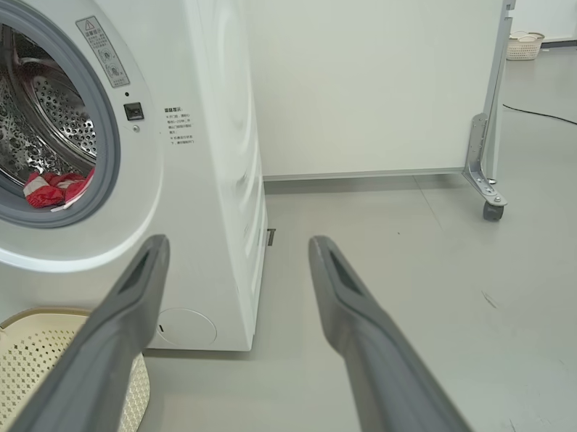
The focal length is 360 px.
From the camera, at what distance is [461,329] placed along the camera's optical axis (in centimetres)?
66.5

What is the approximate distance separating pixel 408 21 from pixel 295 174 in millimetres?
447

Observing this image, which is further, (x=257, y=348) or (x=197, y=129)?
(x=257, y=348)

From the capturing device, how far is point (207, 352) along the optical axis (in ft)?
2.059

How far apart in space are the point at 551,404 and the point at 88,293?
71.5cm

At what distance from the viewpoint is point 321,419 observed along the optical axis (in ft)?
1.700

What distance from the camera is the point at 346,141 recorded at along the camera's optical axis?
1024mm

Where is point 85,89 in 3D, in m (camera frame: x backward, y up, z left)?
(-0.396, 0.152, 0.241)

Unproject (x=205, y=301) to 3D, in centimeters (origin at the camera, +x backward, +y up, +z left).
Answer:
(-54.4, -13.5, 13.3)

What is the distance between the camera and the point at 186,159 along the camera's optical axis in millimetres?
427

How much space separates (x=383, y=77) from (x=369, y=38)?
9.9 centimetres

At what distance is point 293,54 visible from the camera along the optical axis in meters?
0.921

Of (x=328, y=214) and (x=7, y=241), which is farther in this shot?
(x=328, y=214)

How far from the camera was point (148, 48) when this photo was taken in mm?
369

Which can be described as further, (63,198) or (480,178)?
(480,178)

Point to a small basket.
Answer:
(527, 45)

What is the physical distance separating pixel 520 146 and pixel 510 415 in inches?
42.26

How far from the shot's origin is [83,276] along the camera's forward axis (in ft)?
1.699
